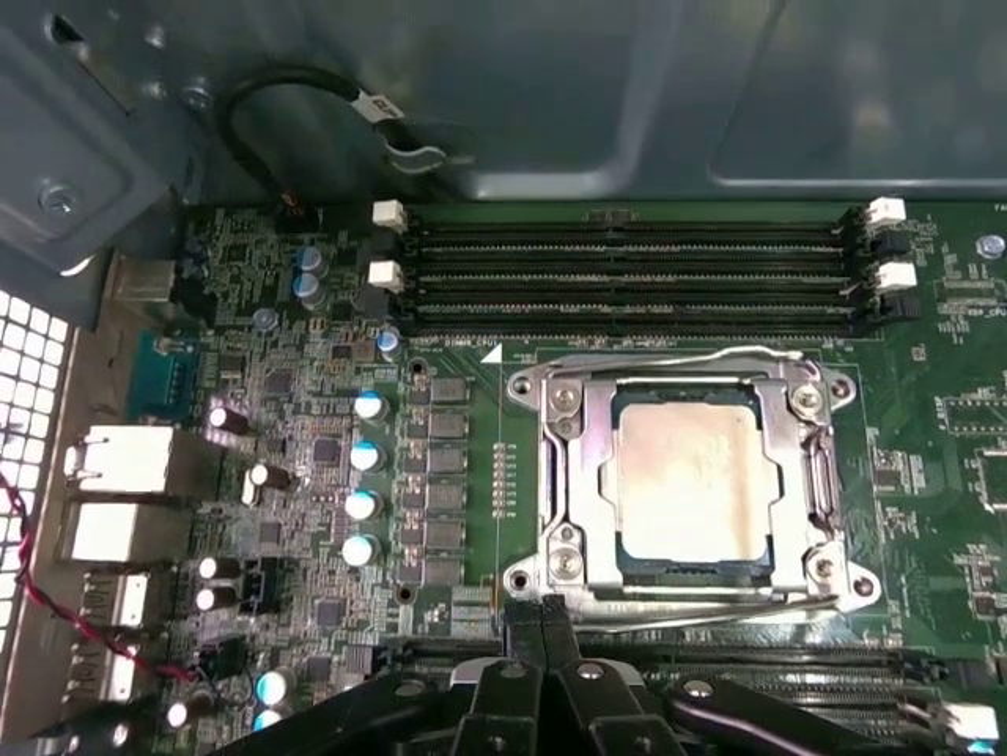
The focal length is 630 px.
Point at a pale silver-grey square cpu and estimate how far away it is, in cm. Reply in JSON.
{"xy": [688, 478], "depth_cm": 17.2}
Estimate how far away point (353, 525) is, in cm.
18.0
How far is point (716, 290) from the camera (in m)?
0.19
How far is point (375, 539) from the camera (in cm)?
17.7
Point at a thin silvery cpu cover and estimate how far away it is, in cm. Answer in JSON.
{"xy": [573, 471], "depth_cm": 17.6}
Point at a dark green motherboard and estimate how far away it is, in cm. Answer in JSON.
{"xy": [457, 471], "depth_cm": 17.8}
